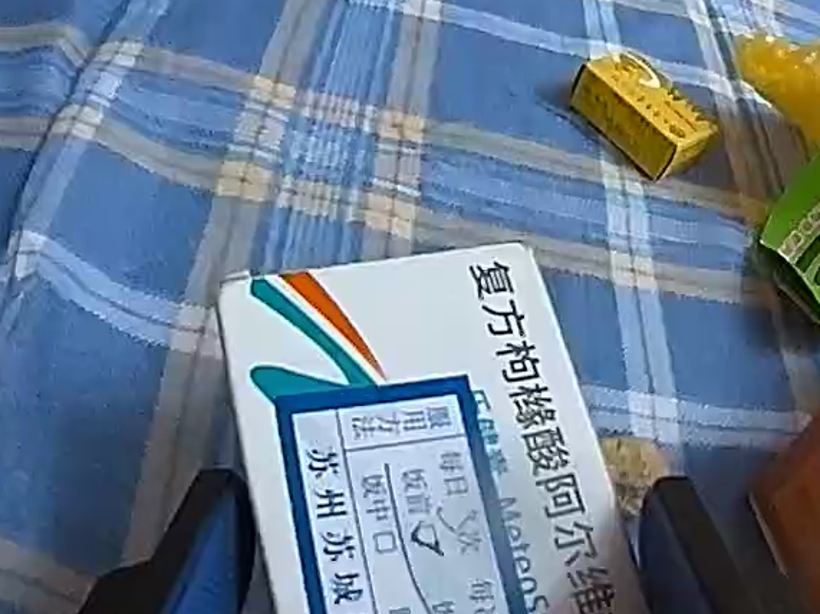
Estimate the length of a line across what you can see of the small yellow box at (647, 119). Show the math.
Physical size ≈ 4.5 cm
Edges: (586, 63), (693, 160)
Size in the image = √((693 − 586)² + (160 − 63)²) = 144 px
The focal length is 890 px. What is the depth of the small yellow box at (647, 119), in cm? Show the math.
Distance from the camera = focal length × physical size ÷ size in the image = 890 × 4.5 ÷ 144 = 27.8 cm
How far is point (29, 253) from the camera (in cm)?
17.3
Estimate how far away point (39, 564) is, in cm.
13.8
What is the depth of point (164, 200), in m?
0.206
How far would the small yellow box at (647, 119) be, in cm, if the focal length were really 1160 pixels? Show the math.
Distance from the camera = focal length × physical size ÷ size in the image = 1160 × 4.5 ÷ 144 = 36.2 cm
